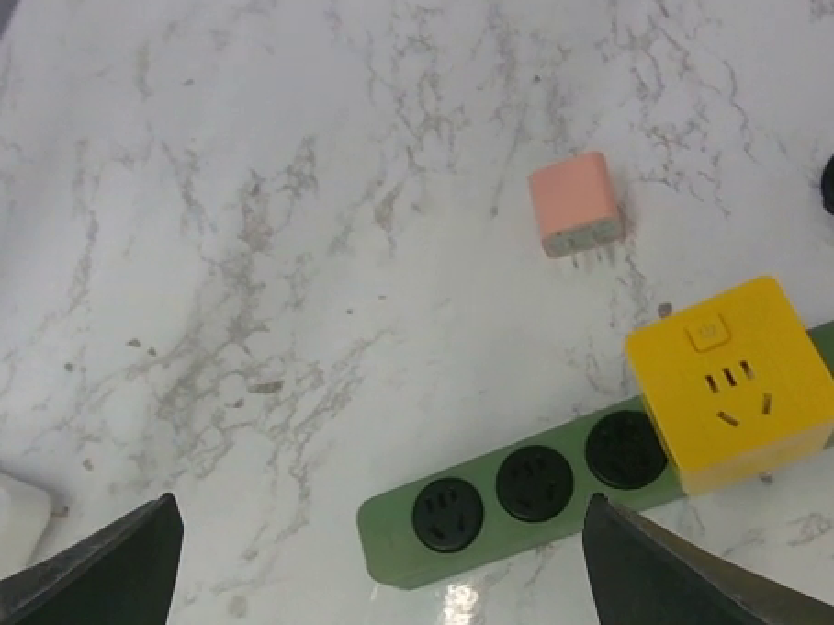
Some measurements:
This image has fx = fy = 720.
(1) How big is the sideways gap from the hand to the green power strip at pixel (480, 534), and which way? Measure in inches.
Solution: Looks like 1.8in right.
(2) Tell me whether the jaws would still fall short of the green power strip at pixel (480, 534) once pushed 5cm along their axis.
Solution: Yep
